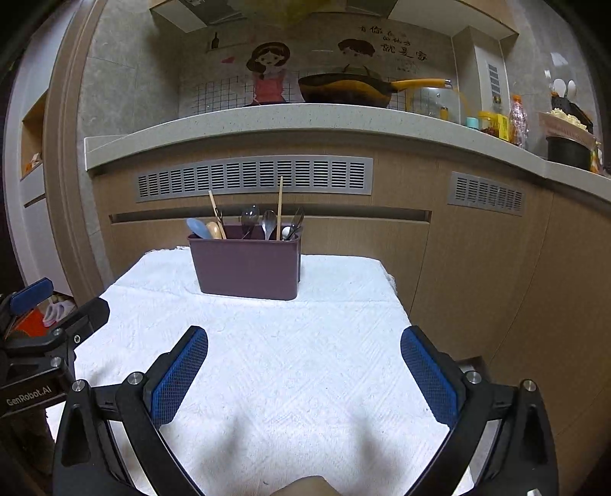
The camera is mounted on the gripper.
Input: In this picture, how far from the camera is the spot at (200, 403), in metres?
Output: It's 0.199 metres away.
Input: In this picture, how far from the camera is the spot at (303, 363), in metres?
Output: It's 0.263 metres away.
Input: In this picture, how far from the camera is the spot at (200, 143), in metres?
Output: It's 0.442 metres away.
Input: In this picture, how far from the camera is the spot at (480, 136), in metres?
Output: It's 0.364 metres away.
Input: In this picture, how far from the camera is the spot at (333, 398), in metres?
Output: It's 0.217 metres away.
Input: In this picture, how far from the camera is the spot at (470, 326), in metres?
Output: It's 0.611 metres away.
